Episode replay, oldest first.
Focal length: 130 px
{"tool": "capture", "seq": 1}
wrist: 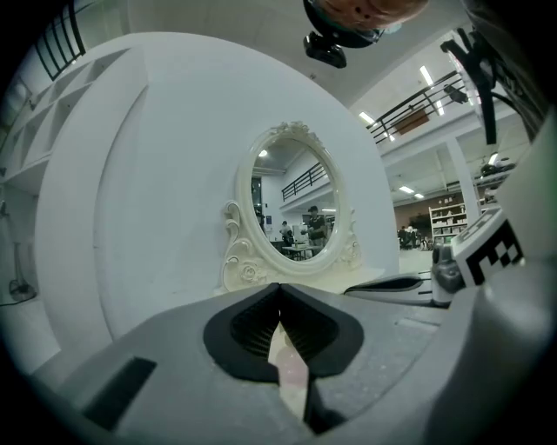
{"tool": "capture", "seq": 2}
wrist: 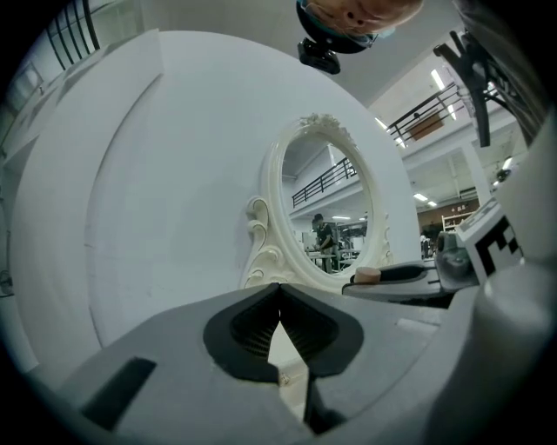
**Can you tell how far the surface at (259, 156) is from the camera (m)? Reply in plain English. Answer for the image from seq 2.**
It's 0.387 metres away.

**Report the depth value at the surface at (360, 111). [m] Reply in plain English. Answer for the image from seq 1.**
Around 3.173 metres.

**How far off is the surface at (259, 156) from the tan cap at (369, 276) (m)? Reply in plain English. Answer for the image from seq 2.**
It's about 0.406 metres.

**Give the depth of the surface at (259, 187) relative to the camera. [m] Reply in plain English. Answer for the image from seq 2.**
Roughly 0.362 metres.

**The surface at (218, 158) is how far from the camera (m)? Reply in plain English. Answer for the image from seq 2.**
I'd say 0.344 metres.

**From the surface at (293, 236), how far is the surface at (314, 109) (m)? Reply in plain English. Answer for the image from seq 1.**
Approximately 0.872 metres.

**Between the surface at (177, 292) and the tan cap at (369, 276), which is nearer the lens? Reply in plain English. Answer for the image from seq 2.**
Looks like the tan cap at (369, 276).

